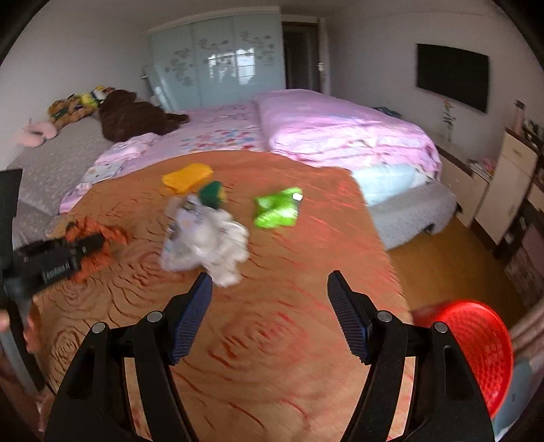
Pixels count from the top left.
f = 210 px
What's the length of the vector from the surface at (397,315) to the surface at (296,91) in feet?
Answer:
7 feet
What's the length of the vector from the surface at (183,120) to the surface at (216,239) in feet?
Answer:
6 feet
What's the length of the vector from the surface at (318,69) to the surface at (110,146) in feet?
Answer:
12 feet
What's the distance from my viewpoint to the surface at (110,146) in feet?
Answer:
4 feet
Could you estimate how far the surface at (296,91) is from the camera in feet?
Answer:
6 feet
Please report the distance between the lens and the surface at (304,68). Answer in feet.
Answer:
10 feet
Who's farther from the camera here, the surface at (183,120) or the surface at (216,239)?
Answer:
the surface at (183,120)
Is the surface at (318,69) farther from the camera than the surface at (397,315)? True or false?
Answer:
true
